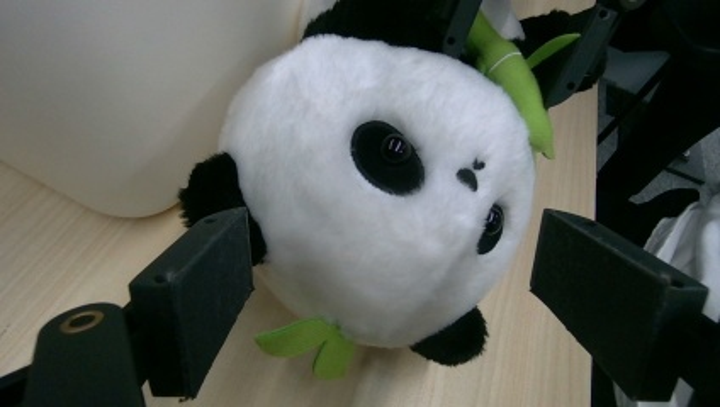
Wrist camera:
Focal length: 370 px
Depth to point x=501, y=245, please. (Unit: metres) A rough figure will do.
Approx. 0.13 m
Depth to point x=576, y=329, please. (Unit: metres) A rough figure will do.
Approx. 0.09 m
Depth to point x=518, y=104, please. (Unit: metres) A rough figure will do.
Approx. 0.15 m
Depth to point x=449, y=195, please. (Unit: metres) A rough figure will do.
Approx. 0.12 m
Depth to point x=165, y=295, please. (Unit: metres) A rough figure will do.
Approx. 0.06 m
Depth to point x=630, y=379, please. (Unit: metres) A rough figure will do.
Approx. 0.07 m
